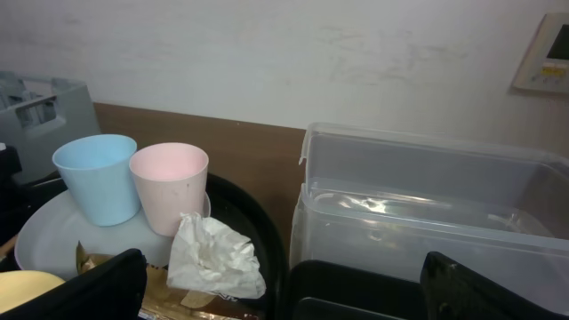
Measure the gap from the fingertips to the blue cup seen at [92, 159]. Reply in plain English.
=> About 31.5 centimetres from the blue cup seen at [92, 159].
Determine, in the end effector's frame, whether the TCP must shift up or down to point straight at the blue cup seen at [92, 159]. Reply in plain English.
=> To aim directly at the blue cup seen at [92, 159], the end effector must shift, in its own frame, down.
